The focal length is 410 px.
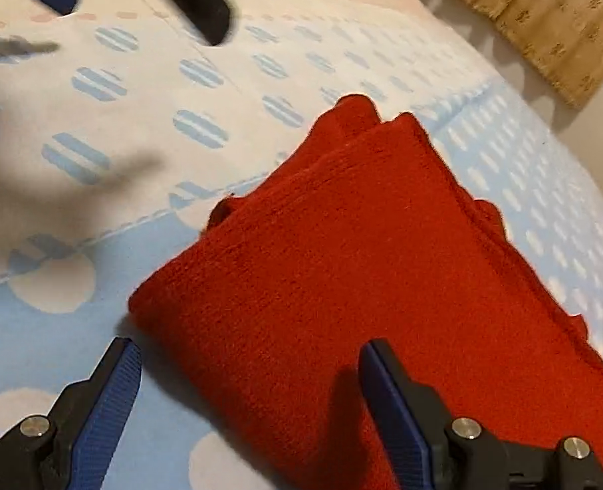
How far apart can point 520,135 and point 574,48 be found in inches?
56.23

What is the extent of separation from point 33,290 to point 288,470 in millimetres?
94

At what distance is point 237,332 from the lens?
4.53 inches

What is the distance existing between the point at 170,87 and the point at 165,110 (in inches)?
0.89

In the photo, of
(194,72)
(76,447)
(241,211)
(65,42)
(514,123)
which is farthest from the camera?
(514,123)

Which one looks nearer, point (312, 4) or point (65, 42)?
point (65, 42)

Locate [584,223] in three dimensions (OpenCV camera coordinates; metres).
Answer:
(0.489, -0.032, 0.575)

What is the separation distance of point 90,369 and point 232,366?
41 mm

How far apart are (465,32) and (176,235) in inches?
82.34

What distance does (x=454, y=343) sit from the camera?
17.4 centimetres

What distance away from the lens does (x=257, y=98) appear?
0.777 ft

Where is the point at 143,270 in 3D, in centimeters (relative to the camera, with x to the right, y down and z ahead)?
(-5.3, 0.9, 12.9)

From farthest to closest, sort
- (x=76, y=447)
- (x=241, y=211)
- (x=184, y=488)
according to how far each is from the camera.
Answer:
(x=241, y=211) → (x=184, y=488) → (x=76, y=447)

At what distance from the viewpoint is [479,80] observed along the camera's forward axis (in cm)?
67.7

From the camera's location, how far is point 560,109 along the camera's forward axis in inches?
64.42

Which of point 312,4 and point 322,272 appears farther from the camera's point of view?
point 312,4

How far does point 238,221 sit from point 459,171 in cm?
27.4

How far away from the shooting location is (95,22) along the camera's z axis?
19.6 centimetres

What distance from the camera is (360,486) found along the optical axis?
0.108 m

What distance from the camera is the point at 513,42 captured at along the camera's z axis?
1571 mm

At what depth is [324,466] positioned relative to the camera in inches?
4.27

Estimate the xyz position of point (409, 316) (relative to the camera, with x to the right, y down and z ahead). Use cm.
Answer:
(4.5, 2.9, 16.3)

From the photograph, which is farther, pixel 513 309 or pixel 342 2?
pixel 342 2
